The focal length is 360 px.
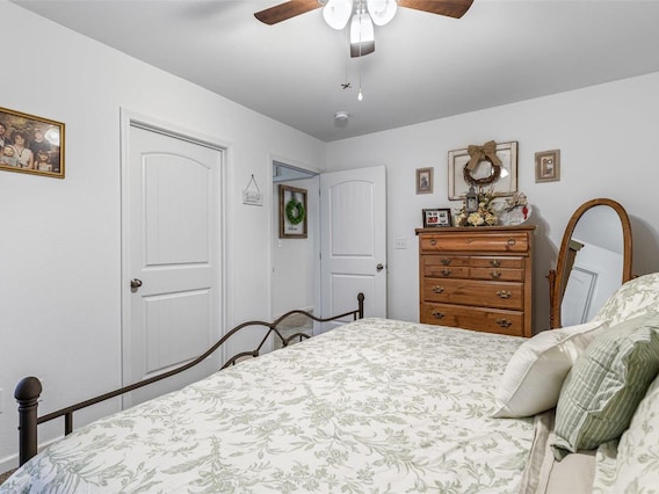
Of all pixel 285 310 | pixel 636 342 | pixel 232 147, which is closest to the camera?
pixel 636 342

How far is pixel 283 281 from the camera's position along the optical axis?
498 cm

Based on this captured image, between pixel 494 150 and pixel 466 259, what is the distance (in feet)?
3.47

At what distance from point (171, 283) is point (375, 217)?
208 cm

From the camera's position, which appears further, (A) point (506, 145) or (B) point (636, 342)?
(A) point (506, 145)

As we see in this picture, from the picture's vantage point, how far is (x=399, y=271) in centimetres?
379

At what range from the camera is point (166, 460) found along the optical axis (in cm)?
86

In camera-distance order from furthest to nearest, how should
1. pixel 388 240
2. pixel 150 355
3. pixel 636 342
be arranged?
pixel 388 240
pixel 150 355
pixel 636 342

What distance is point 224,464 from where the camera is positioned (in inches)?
33.7

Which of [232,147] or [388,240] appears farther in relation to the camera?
[388,240]

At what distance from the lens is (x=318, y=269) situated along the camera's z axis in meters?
4.22

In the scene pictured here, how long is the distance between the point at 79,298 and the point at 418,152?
123 inches

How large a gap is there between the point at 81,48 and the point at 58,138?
22.6 inches

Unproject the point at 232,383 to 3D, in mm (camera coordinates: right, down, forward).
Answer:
(-364, 513, 1361)

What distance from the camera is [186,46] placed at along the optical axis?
2239mm

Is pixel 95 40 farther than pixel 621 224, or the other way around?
pixel 621 224

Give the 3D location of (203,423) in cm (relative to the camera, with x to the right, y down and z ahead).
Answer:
(-36, 51, 105)

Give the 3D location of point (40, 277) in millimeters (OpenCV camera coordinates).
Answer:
(-1552, 165, 1935)

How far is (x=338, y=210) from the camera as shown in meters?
4.03

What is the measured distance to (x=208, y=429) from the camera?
1016 mm

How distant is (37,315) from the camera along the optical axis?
1928 mm

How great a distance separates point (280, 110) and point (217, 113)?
0.60 meters

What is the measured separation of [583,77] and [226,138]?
2.77 metres
